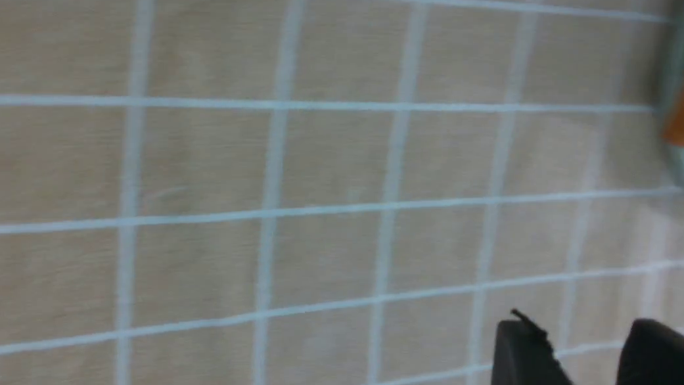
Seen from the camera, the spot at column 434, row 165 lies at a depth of 23.2 cm.
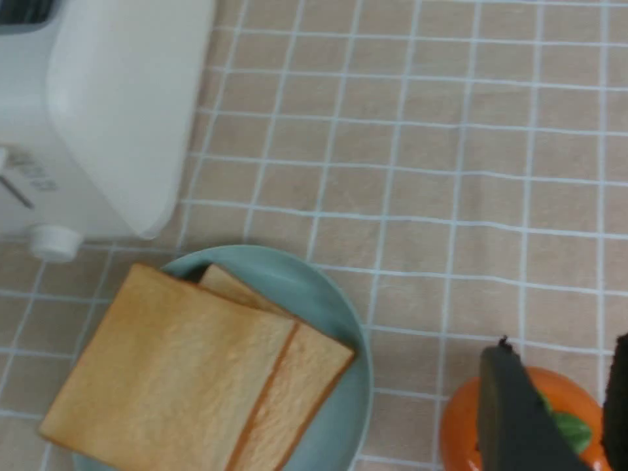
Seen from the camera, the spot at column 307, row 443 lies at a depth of 36.5 cm.
